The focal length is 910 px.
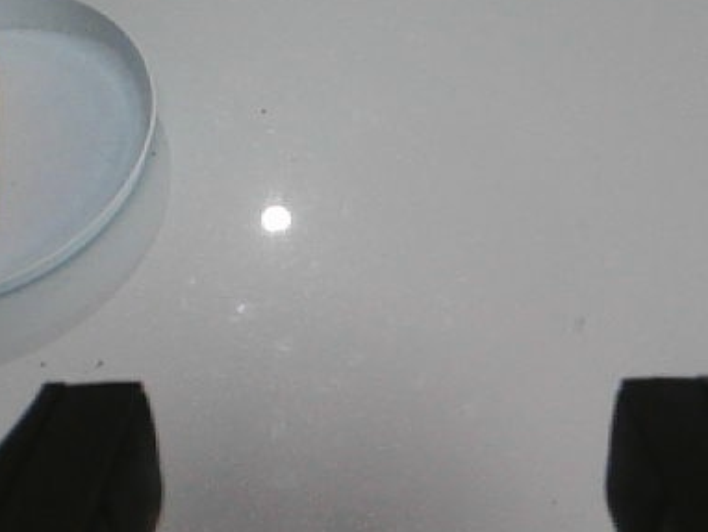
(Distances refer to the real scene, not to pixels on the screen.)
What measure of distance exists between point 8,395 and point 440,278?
0.184 meters

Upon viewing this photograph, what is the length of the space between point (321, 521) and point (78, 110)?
233 mm

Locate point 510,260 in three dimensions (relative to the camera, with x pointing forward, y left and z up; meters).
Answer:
(0.398, -0.068, 0.003)

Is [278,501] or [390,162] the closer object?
[278,501]

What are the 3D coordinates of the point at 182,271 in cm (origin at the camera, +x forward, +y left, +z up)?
(40.2, 7.5, -0.2)

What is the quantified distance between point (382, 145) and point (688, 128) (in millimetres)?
145

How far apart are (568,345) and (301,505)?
125 millimetres

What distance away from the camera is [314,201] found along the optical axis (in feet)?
1.369

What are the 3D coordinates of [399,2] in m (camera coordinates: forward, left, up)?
(0.478, -0.024, 0.140)

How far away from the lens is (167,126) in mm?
442

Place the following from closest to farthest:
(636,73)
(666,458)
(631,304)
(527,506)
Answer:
(666,458), (527,506), (631,304), (636,73)

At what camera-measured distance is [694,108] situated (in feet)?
1.433

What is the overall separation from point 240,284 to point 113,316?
5.4cm

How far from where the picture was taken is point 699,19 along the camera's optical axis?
46.6 cm

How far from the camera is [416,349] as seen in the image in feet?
1.246

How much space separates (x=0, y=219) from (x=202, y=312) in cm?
10.7

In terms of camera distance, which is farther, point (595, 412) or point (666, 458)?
point (595, 412)

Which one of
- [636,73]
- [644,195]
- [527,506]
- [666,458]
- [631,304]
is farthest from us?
[636,73]

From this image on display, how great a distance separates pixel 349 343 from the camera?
38.2 cm

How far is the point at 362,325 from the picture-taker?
386 millimetres

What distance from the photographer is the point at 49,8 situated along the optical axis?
1.535 feet

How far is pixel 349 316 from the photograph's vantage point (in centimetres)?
38.8
